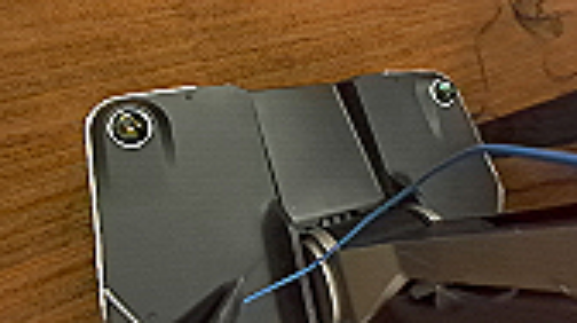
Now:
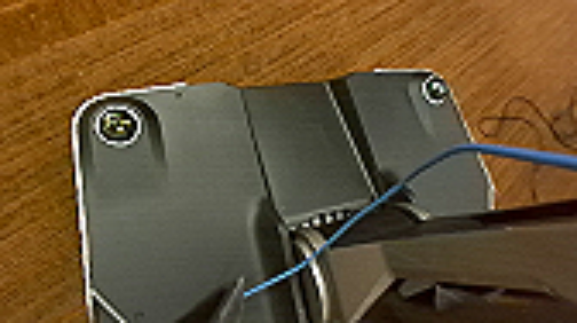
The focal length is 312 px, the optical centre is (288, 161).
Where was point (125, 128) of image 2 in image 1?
moved
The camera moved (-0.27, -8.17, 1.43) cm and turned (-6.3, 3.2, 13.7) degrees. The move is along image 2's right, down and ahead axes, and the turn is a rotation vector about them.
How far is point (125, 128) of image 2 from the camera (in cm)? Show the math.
Match in image 1: it moved, so can't triangulate
Depth by eye ~ 40.4 cm
